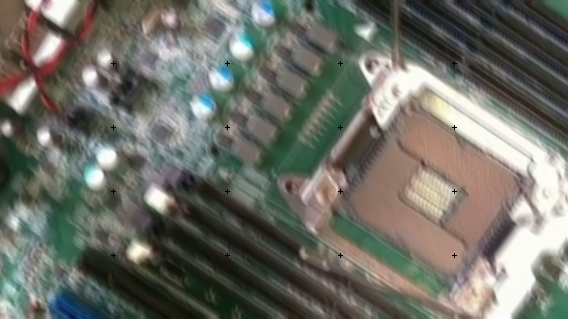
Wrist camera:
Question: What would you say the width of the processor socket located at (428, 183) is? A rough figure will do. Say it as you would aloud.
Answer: six centimetres

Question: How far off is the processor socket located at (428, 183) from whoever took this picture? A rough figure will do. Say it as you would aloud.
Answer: twenty centimetres

